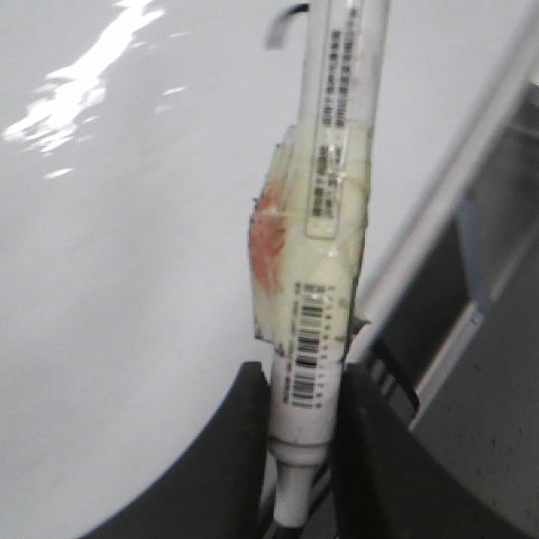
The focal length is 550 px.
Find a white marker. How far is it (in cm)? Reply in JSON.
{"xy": [308, 227], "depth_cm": 9.3}
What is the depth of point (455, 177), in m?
0.288
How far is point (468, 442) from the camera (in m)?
1.005
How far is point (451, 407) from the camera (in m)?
1.039
